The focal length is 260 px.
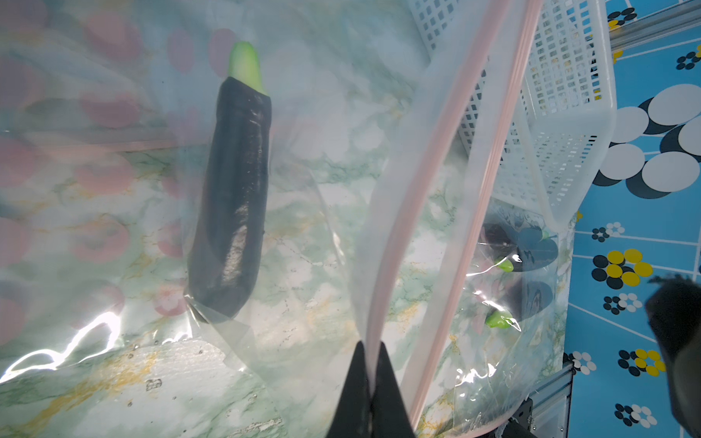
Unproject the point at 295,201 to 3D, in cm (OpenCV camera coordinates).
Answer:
(-5.0, -1.7, 24.4)

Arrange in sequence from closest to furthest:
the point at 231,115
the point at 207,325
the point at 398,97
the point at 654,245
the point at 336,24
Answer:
1. the point at 231,115
2. the point at 207,325
3. the point at 336,24
4. the point at 398,97
5. the point at 654,245

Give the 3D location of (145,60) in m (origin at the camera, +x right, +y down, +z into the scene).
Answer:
(-0.141, -0.103, 0.183)

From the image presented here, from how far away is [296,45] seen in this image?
0.763 ft

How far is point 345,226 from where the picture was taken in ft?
0.90

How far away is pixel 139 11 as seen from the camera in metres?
0.18

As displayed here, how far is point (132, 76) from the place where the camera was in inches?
7.14

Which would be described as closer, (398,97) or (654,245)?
(398,97)

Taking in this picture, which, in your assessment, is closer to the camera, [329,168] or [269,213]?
[269,213]

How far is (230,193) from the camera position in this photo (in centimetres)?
16.5

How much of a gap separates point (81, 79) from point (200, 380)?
8.41 inches

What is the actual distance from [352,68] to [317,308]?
23.2 cm

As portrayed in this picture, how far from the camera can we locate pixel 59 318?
17.7 cm

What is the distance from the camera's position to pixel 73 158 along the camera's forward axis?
17.2 cm

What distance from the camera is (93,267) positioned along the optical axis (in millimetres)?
182

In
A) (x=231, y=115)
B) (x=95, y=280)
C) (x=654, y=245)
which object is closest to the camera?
(x=231, y=115)

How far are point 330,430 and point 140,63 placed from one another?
0.771 feet

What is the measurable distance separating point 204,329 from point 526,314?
1.427ft

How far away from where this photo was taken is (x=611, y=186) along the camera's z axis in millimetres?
582

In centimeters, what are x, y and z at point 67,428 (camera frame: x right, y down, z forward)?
(-18.1, 12.5, 18.4)

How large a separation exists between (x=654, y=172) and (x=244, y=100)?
2.674 feet

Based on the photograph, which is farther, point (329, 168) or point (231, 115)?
point (329, 168)

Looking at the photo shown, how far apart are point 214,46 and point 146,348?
8.50 inches
